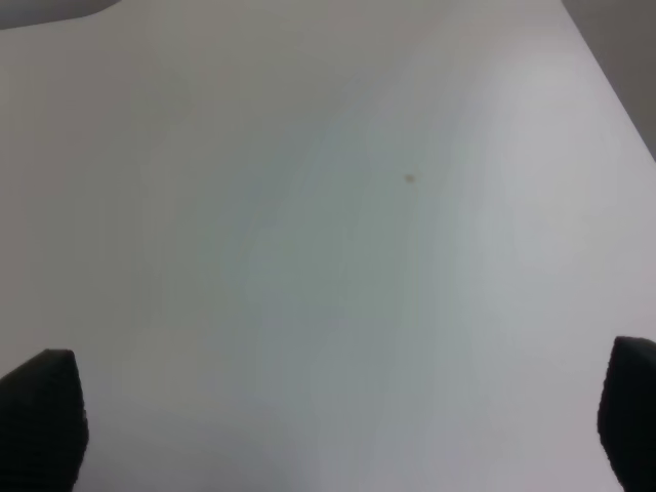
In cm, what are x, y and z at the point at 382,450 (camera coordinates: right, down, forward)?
(2.8, 9.8, 30.4)

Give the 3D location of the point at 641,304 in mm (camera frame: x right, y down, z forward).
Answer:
(175, 30, 346)

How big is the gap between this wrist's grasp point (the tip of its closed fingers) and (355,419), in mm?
203

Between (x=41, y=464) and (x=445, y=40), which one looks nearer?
(x=41, y=464)

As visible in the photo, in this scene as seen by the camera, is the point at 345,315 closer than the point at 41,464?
No

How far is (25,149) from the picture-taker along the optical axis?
453 mm

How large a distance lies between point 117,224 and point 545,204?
0.907 feet

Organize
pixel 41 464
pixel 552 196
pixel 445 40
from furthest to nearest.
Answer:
pixel 445 40, pixel 552 196, pixel 41 464

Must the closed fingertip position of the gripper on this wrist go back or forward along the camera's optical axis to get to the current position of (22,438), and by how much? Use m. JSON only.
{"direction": "back", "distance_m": 0.024}

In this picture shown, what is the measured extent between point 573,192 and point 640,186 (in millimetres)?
43

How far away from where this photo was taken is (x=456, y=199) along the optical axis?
402mm

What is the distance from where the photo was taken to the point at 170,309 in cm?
36.4

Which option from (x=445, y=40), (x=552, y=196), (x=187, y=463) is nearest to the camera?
(x=187, y=463)

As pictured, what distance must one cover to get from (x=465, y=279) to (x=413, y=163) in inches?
3.99

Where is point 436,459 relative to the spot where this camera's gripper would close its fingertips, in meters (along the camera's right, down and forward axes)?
(0.048, 0.070, 0.179)

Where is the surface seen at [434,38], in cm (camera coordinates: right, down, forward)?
(8.9, -17.4, 51.2)

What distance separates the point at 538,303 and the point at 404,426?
107 millimetres

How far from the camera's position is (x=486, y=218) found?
39.0 centimetres

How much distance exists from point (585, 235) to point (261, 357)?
0.683ft

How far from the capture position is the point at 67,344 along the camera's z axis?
1.161ft

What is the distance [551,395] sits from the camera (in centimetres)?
31.6

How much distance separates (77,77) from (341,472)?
0.382 m

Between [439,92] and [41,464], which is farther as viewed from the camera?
[439,92]

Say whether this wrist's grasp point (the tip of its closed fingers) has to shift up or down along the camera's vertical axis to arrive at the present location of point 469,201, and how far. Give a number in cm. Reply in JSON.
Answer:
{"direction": "up", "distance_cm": 6.2}

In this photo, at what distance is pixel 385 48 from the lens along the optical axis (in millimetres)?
507

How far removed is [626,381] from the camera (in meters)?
0.114

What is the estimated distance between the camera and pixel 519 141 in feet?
1.413
